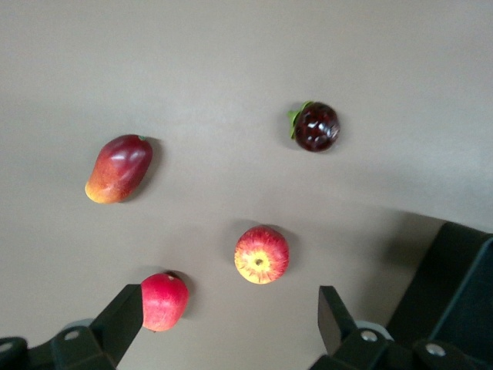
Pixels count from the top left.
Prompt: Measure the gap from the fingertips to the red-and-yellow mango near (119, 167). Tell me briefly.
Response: It's 0.304 m.

